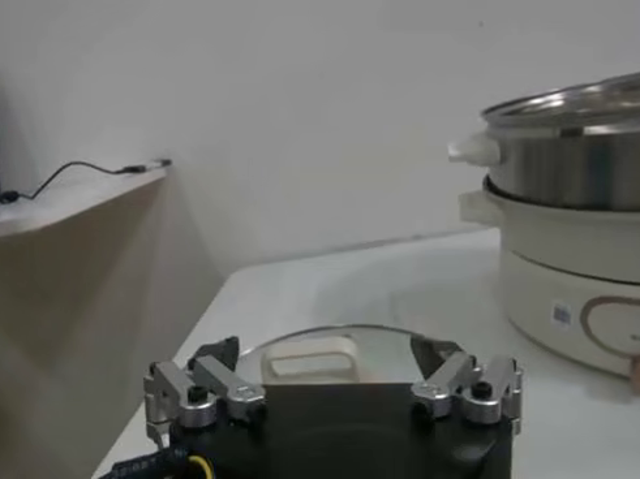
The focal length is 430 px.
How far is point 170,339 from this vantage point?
0.872m

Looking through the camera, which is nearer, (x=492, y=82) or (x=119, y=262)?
(x=492, y=82)

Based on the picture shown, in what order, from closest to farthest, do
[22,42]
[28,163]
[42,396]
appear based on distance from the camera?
[22,42] < [28,163] < [42,396]

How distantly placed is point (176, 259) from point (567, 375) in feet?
2.197

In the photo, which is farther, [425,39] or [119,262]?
[119,262]

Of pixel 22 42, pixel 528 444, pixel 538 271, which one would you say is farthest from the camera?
pixel 22 42

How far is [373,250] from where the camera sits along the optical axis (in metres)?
0.759

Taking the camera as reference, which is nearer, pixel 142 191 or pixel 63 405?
pixel 142 191

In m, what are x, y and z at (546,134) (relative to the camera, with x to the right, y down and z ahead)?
(0.171, -0.079, 0.333)

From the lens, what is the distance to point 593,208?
0.317 meters

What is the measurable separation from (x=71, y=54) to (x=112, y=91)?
0.305ft

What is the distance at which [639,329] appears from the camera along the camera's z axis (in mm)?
321

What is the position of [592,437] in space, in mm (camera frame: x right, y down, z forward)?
(190, 139, 305)

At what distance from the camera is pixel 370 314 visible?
0.537 m

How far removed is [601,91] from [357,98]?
1.103 ft

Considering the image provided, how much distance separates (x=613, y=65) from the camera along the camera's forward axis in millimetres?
664

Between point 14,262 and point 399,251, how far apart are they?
77.2 centimetres

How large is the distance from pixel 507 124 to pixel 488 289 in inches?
9.42

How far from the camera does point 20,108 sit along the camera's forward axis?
2.495 ft

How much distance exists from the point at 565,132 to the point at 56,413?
112.7 cm

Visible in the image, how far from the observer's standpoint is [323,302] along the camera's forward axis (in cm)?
59.7

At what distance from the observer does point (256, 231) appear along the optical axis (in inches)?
31.15

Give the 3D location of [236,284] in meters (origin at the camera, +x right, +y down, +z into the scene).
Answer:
(-0.143, 0.077, 0.728)
